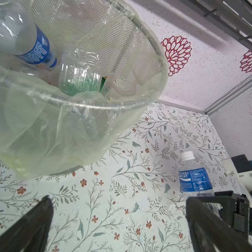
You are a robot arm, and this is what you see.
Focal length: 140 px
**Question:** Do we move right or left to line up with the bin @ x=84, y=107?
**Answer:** I'd say left.

